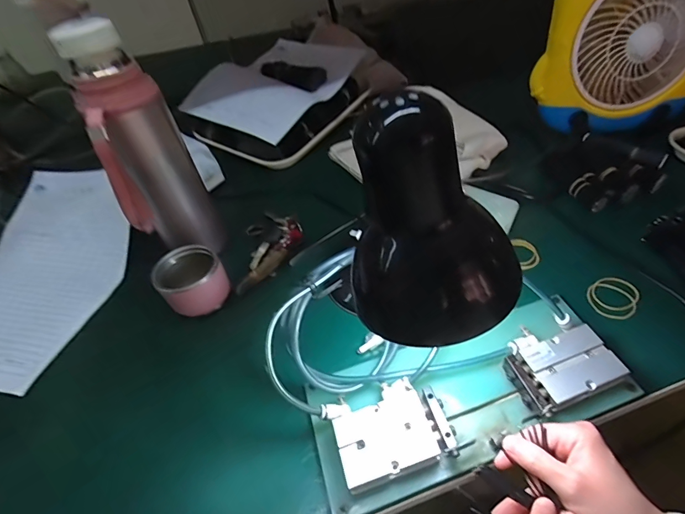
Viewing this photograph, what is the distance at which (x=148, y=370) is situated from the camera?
49.2 cm

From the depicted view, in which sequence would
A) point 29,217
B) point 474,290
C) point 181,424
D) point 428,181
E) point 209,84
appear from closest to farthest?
1. point 428,181
2. point 474,290
3. point 181,424
4. point 29,217
5. point 209,84

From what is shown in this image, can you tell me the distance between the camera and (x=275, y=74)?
72.3 cm

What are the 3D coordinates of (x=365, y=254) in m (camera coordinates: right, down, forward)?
(0.015, -0.001, 0.245)

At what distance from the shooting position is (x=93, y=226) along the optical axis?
580 mm

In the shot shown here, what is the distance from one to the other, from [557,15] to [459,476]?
0.594 metres

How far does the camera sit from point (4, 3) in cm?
90.8

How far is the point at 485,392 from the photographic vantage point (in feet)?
1.147

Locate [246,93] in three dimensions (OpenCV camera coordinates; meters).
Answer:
(-0.158, -0.277, 0.688)

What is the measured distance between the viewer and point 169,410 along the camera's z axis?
48.6cm

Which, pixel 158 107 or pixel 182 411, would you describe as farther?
pixel 182 411

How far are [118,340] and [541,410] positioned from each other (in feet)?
1.508

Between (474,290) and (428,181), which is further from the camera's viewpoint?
(474,290)

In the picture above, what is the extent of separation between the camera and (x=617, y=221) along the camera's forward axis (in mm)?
456

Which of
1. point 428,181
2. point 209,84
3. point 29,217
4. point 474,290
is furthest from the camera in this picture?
point 209,84

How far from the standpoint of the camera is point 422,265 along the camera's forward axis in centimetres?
22.3

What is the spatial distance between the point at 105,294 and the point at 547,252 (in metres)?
0.542

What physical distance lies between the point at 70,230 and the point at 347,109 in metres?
0.471

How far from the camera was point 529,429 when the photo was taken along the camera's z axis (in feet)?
0.970

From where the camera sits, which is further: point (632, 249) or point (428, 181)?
point (632, 249)

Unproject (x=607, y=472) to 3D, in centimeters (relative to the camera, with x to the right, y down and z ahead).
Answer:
(19.1, 15.5, 26.2)

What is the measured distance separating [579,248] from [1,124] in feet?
3.916

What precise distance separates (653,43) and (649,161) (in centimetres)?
16.0
